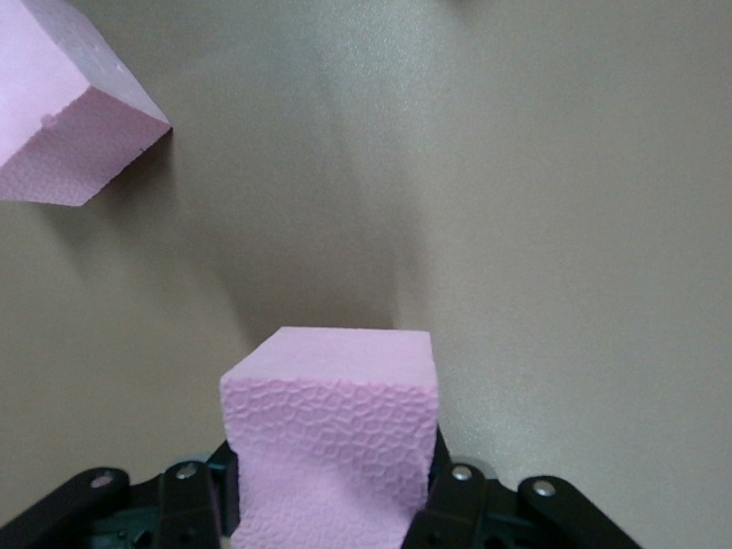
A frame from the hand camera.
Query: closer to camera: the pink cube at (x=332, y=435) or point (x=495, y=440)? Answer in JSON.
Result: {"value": "pink cube at (x=332, y=435)"}
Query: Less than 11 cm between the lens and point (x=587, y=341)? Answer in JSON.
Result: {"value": false}
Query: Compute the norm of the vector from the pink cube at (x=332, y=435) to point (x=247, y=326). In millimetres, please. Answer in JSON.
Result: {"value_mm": 111}
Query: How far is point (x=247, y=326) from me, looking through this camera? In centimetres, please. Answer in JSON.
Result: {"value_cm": 21.4}
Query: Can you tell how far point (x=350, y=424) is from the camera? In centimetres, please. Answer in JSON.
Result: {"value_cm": 11.5}
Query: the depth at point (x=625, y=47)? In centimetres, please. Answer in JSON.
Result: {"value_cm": 19.4}
